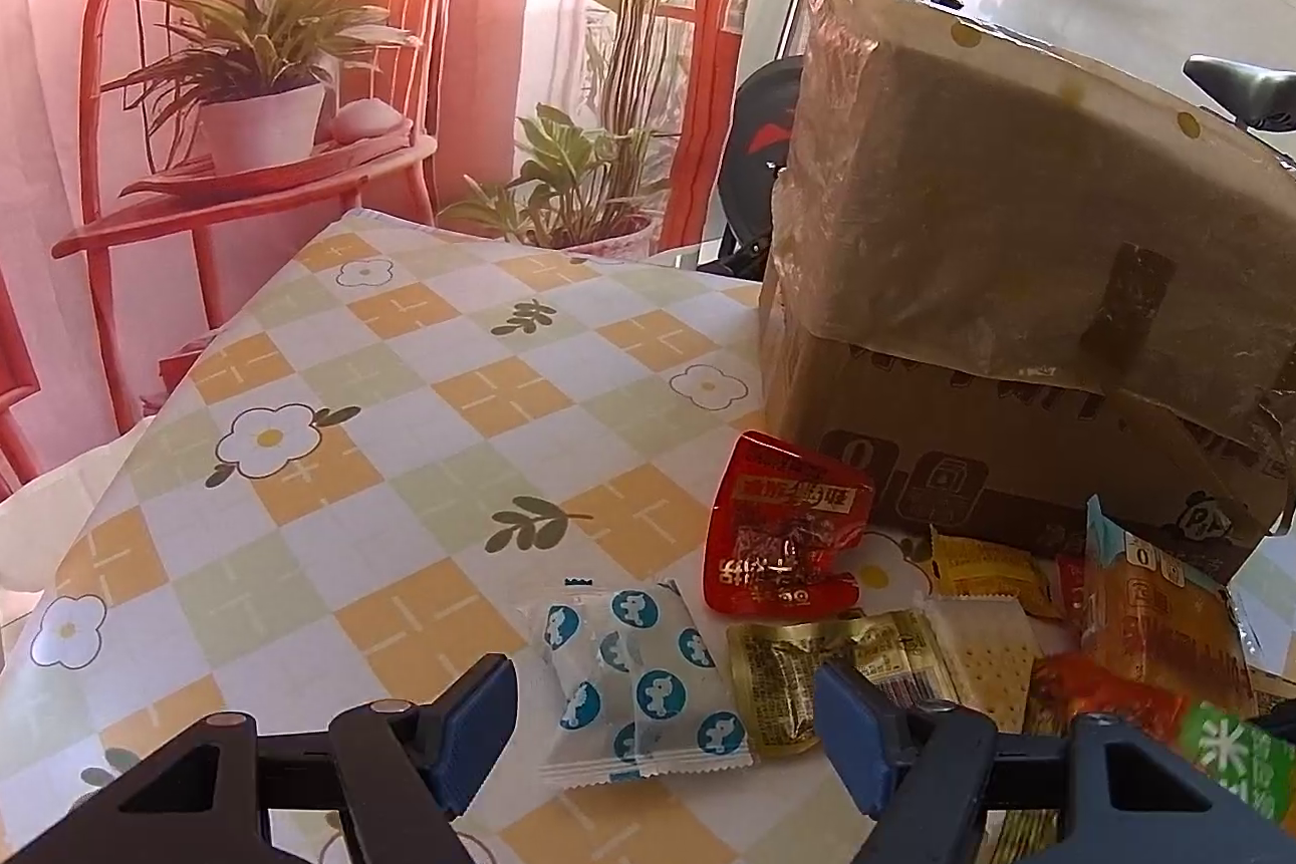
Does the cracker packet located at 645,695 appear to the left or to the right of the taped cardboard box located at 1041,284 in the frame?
left
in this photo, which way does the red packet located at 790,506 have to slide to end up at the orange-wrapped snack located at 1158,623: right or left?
right
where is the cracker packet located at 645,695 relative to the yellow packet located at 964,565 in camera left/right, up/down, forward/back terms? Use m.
0.145 metres to the left; 0.032 metres down; 0.090 metres back
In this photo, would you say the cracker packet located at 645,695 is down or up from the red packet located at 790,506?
down
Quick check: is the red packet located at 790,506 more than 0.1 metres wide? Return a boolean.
false
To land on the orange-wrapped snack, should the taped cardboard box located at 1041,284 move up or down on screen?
down
